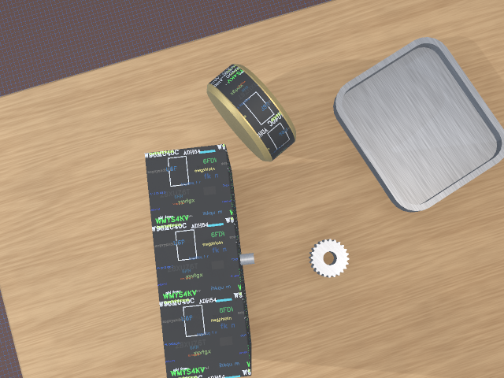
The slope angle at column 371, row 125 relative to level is 0 deg.
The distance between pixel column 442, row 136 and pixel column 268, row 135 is 17.5 centimeters.
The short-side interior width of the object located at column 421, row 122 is 10.6 centimeters.
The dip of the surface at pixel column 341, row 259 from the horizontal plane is 1 deg.
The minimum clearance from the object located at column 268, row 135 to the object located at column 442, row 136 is 4.8 centimeters.
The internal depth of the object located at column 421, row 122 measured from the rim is 1.1 centimeters.
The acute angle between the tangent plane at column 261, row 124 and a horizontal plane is 26 deg.
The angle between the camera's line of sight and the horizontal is 84 deg.
